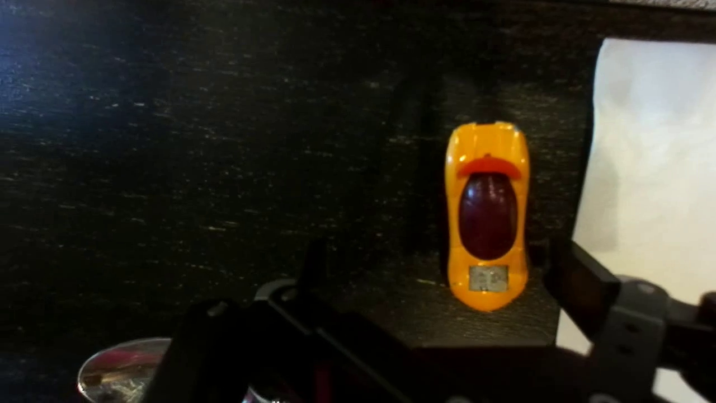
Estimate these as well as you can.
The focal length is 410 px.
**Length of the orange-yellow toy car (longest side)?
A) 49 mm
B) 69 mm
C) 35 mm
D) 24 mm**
B

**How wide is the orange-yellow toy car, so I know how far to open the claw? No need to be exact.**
28 mm

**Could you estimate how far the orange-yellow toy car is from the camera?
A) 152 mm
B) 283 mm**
A

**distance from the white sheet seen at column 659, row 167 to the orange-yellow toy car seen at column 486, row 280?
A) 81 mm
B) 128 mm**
A

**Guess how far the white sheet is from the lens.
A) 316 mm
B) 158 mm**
B

